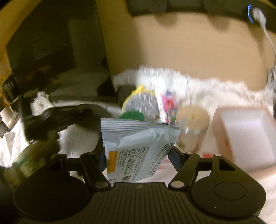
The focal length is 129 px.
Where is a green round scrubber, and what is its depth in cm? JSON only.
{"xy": [132, 115], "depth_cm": 31.0}
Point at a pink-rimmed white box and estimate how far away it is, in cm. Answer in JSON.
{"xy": [245, 131], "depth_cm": 28.6}
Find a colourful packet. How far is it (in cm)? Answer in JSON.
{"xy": [168, 106], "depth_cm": 34.1}
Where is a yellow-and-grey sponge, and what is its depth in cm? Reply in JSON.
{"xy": [143, 105], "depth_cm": 33.7}
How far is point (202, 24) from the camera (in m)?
0.241
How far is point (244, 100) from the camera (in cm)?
28.5
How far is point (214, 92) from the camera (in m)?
0.329
